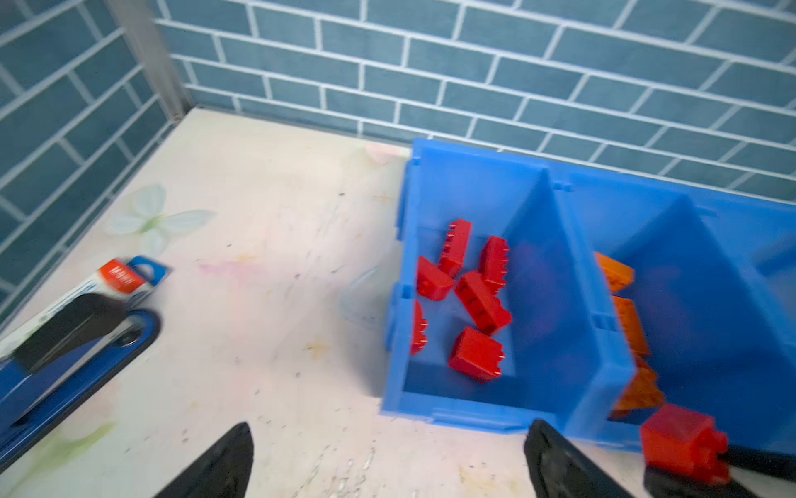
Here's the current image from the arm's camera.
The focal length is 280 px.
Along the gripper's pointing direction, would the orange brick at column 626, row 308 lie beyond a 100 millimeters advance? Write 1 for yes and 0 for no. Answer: 1
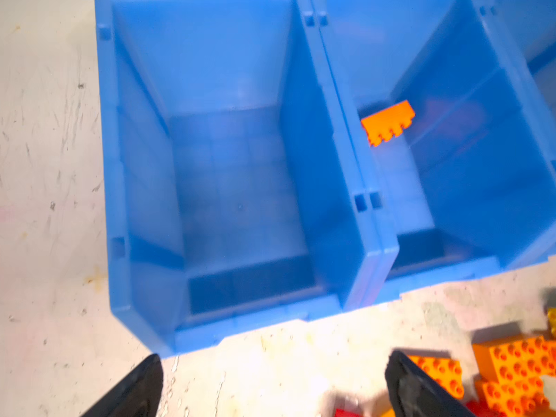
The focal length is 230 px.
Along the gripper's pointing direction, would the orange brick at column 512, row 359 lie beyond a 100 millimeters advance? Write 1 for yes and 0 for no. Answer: 0
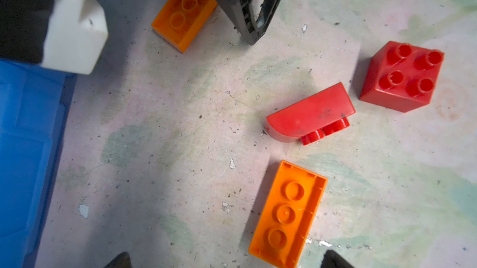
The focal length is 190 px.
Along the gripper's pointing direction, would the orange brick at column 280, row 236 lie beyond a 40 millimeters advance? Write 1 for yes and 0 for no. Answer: 0
